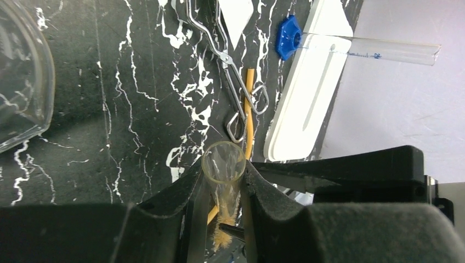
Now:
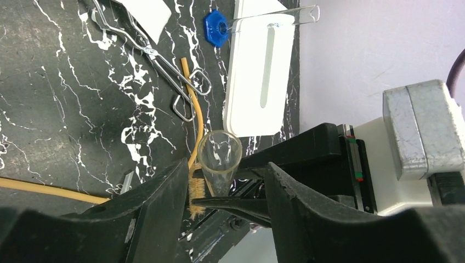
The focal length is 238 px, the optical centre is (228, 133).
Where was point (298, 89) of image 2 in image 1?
[330, 111]
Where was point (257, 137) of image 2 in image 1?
[287, 161]
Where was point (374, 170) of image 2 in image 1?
out of view
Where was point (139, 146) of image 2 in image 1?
[182, 169]
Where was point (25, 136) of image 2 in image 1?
[57, 156]
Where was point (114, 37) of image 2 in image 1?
[189, 33]
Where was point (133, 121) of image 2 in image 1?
[184, 140]
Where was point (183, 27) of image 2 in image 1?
[259, 31]
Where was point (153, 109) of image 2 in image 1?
[207, 126]
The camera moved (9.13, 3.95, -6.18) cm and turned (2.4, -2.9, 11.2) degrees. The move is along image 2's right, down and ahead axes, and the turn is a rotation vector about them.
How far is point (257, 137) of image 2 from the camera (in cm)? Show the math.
In image 1: (287, 161)
Lens distortion: small
Without the rotation = (287, 161) rotated by (-2.4, 2.9, -11.2) degrees = (306, 158)
Parallax in x = 306 - 257 = 49 px
Pixels from centre = 306 - 228 = 78 px
Depth = (focal length × move right - pixels from centre × move ahead) / parallax = (238 × 9.13 - 78 × (-6.18)) / 49 = (2172.94 - (-482.04)) / 49 = 2654.98 / 49 = 54.2 cm
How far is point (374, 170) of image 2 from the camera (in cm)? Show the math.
In image 1: out of view, so can't triangulate
Depth by eye ≈ 14.9 cm
